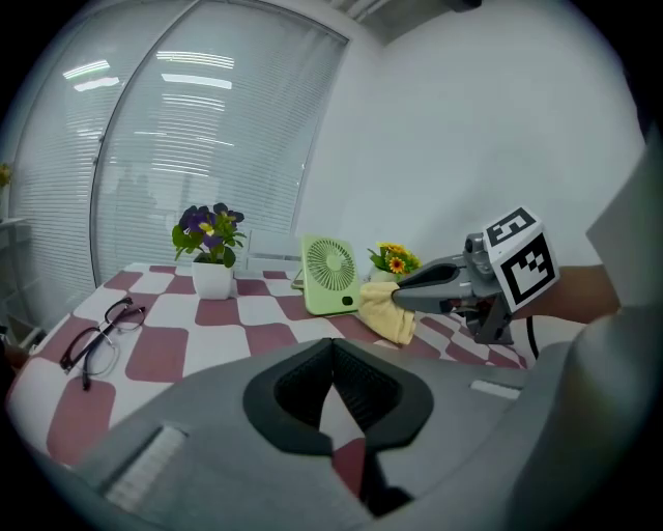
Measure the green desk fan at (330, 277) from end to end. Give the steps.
True size ≈ 15.4 cm
Edges: (328, 237), (332, 312)
Size in pixels = √((332 − 328)² + (312 − 237)²) = 75 px
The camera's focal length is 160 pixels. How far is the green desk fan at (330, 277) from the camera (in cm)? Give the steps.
Distance = focal length × true size ÷ size in pixels = 160 × 15.4 ÷ 75 = 32.9 cm
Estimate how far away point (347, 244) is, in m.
0.364
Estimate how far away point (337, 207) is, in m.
0.861
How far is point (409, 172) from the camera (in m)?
0.539
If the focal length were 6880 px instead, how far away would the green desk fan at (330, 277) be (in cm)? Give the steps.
Distance = focal length × true size ÷ size in pixels = 6880 × 15.4 ÷ 75 = 1412.7 cm
